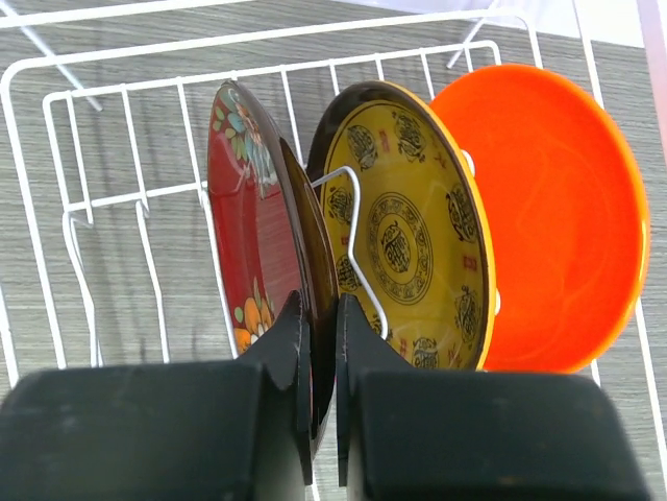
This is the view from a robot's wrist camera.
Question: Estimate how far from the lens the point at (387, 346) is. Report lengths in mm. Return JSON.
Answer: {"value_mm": 92}

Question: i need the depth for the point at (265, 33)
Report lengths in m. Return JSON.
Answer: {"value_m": 0.244}

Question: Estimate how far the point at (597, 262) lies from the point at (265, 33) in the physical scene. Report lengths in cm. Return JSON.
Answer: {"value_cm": 21.5}

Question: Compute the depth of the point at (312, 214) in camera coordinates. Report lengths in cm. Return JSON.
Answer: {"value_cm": 11.7}

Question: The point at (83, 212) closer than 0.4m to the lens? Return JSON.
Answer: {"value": true}

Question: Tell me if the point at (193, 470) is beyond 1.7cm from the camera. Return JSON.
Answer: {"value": true}

